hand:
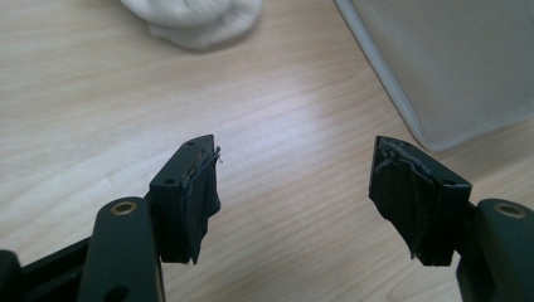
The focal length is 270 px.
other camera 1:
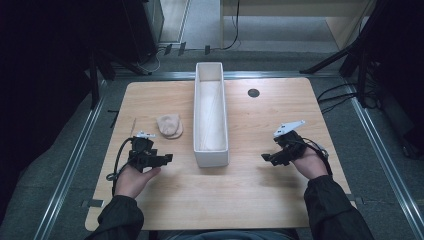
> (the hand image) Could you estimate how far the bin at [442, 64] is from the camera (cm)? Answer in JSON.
{"estimate_cm": 14.3}
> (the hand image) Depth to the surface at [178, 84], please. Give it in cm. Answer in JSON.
{"estimate_cm": 15.9}
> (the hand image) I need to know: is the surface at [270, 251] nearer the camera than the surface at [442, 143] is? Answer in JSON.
{"estimate": true}
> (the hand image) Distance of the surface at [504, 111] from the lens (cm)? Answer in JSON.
{"estimate_cm": 12.8}
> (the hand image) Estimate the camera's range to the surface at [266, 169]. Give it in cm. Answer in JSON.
{"estimate_cm": 15.4}
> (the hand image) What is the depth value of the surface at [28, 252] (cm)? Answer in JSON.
{"estimate_cm": 12.4}
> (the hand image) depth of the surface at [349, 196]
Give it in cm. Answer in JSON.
{"estimate_cm": 15.9}
